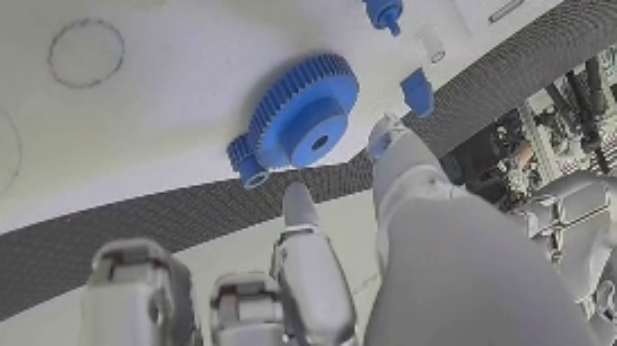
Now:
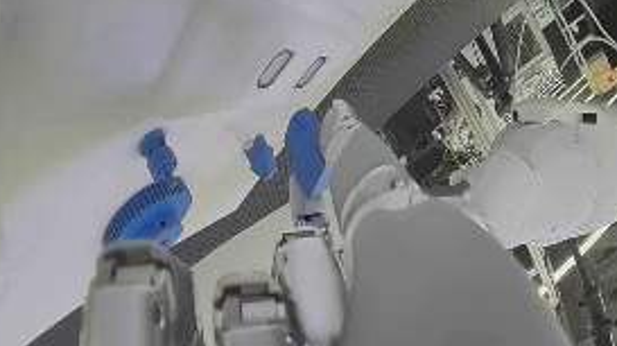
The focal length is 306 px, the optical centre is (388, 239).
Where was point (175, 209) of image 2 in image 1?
[341, 95]
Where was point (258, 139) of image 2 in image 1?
[420, 71]
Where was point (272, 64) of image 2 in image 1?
out of view
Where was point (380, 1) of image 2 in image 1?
out of view
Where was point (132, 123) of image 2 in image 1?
out of view
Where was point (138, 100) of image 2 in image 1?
out of view
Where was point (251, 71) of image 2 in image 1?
out of view
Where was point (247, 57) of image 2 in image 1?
out of view
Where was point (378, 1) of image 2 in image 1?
out of view
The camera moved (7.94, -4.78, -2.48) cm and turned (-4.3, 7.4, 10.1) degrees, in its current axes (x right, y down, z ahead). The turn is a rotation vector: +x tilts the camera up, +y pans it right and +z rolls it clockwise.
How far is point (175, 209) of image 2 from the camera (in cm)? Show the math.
Match in image 1: (341, 95)
Lens distortion: too large to triangulate
Estimated depth ~ 16.4 cm
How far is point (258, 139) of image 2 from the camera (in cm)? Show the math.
Match in image 1: (420, 71)
Lens distortion: too large to triangulate
Estimated depth ~ 22.1 cm
